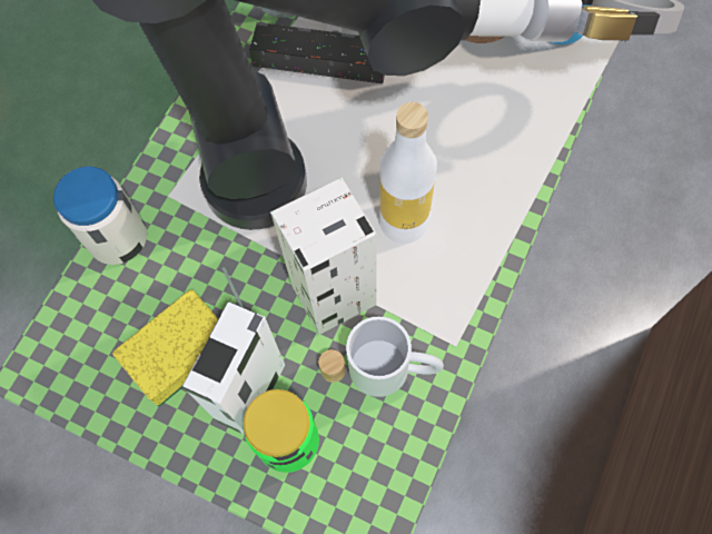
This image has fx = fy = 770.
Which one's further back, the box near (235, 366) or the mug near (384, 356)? the mug
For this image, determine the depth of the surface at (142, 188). 97.0 centimetres
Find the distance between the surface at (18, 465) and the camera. 174.4 centimetres
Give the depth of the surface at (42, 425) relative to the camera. 177.8 centimetres
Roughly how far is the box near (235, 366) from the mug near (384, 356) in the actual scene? 22.5 centimetres
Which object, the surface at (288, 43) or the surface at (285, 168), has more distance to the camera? the surface at (288, 43)
